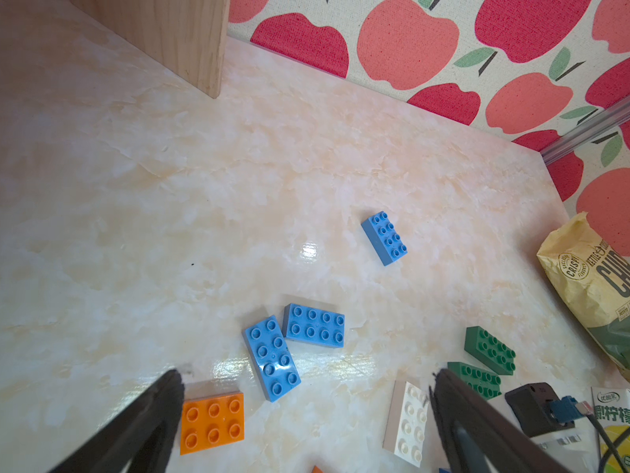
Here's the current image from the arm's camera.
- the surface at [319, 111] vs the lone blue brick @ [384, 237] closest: the lone blue brick @ [384, 237]
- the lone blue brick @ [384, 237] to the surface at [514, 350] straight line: 25.9 centimetres
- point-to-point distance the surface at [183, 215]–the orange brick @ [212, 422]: 18.5 centimetres
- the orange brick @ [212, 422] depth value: 21.5 centimetres
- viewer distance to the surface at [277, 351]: 25.3 centimetres
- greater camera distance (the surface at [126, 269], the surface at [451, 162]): the surface at [451, 162]
